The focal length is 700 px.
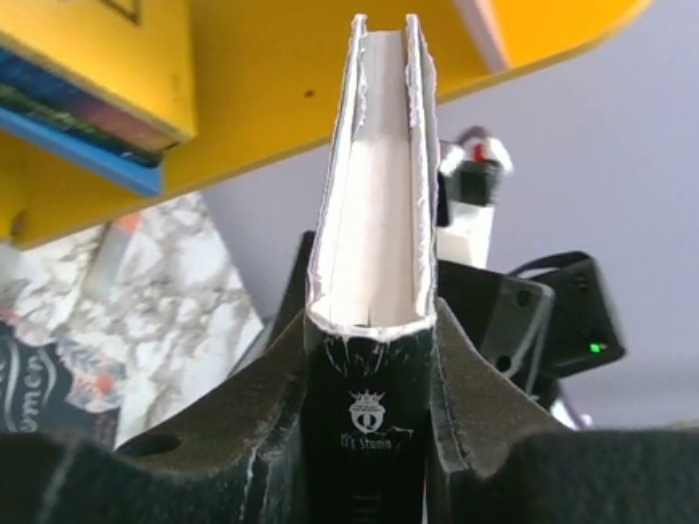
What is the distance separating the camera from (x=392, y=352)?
0.081m

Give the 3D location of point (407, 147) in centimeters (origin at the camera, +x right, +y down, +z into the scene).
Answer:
(0.9, -1.8, 11.0)

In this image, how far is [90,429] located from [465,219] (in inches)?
14.13

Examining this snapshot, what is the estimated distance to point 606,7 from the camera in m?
0.408

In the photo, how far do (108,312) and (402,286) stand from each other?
0.606 meters

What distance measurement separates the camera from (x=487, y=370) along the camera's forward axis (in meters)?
0.100

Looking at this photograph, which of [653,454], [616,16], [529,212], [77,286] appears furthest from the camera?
[529,212]

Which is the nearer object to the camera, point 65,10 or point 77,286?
point 65,10

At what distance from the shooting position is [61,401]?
1.765 ft

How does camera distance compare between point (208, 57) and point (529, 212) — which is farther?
point (529, 212)

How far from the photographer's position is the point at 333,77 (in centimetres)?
47.9

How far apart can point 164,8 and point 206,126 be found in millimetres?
86

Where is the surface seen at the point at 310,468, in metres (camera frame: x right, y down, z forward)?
(-0.004, 0.025, 0.088)

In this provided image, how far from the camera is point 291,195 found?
842mm

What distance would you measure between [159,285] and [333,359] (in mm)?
672

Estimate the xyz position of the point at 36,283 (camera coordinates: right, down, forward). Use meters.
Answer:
(-0.250, 0.016, 0.584)

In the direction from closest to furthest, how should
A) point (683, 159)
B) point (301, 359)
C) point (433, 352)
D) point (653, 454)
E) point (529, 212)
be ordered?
point (653, 454), point (433, 352), point (301, 359), point (683, 159), point (529, 212)

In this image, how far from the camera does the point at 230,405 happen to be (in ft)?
0.293

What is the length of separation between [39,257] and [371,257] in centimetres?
56.3

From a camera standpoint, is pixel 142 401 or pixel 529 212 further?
pixel 529 212

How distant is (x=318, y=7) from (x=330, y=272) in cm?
45.1

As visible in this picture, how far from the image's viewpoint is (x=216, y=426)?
0.082m

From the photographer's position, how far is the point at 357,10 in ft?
1.586
